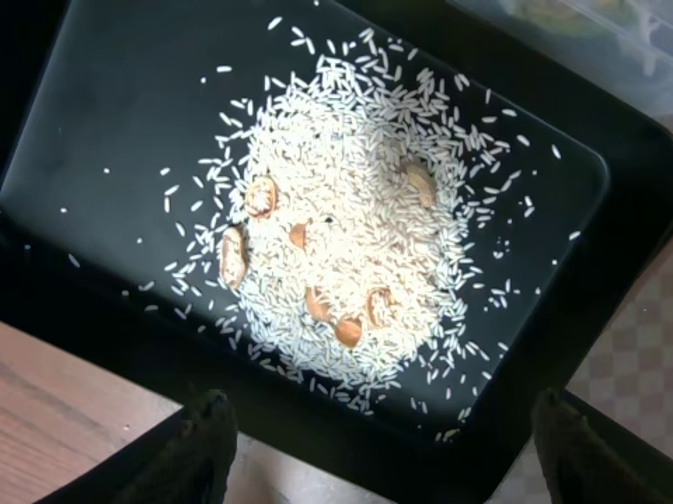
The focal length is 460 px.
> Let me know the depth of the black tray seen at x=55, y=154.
about 0.219m
